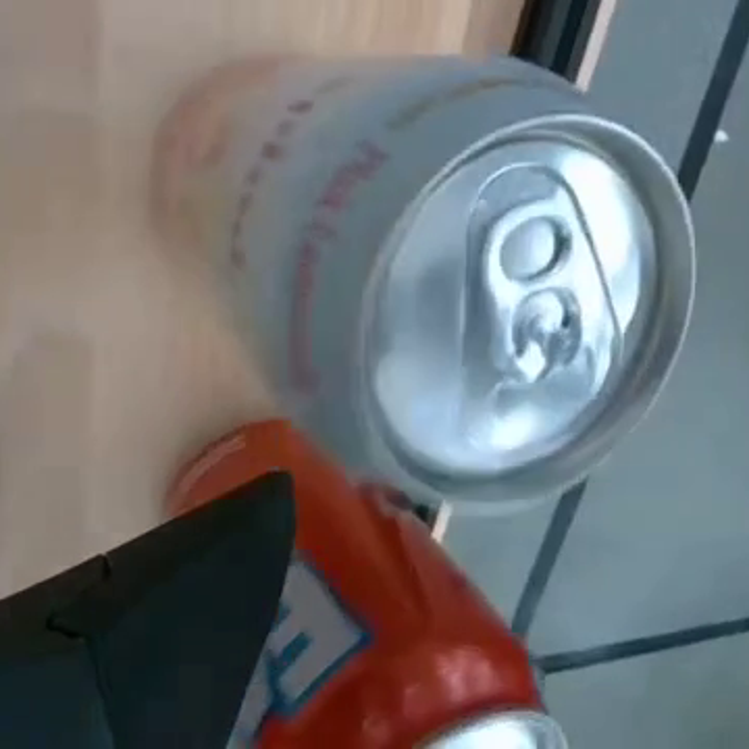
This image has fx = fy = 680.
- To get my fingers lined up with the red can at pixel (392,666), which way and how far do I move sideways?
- It comes to 2.5 cm to the left.
